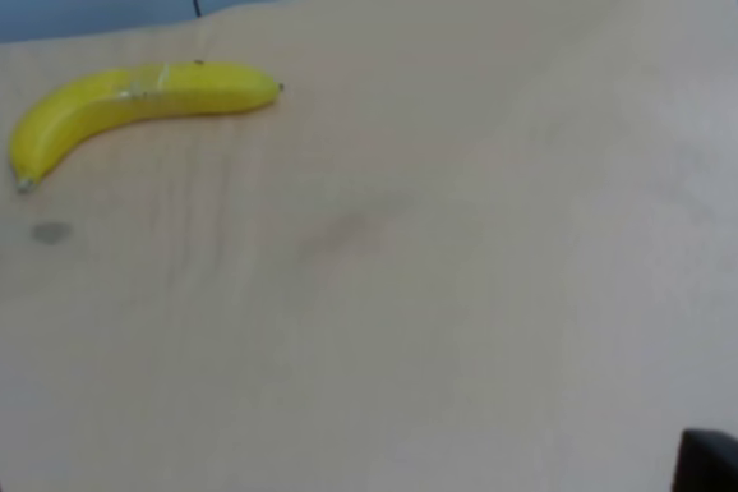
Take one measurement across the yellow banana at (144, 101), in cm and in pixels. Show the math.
True span ≈ 16.6 cm
Edge pixels: (10, 150), (245, 65)
Span in pixels = √((245 - 10)² + (150 - 65)²) = 250 px
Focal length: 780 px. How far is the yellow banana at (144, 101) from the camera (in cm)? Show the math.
Depth = focal length × true span / span in pixels = 780 × 16.6 / 250 = 51.8 cm
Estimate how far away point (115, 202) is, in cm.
51.6
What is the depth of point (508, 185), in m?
0.51
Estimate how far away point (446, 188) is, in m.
0.51
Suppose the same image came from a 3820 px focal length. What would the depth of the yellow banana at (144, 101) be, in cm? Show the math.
Depth = focal length × true span / span in pixels = 3820 × 16.6 / 250 = 253.6 cm
